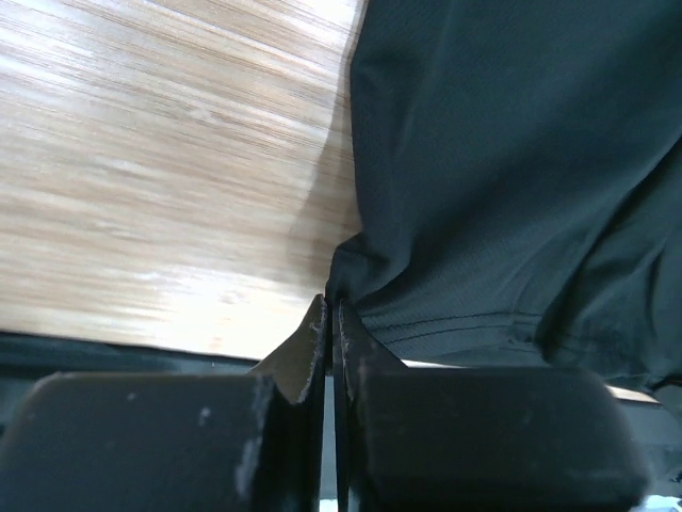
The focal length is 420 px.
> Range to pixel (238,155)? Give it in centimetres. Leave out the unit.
13.3
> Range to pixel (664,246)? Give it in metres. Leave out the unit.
0.189
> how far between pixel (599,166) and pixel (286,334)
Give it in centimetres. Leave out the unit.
14.0
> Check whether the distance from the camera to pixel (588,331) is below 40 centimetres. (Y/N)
Y.
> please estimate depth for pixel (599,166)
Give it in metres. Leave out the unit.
0.156
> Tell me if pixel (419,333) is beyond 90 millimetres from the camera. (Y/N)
Y.
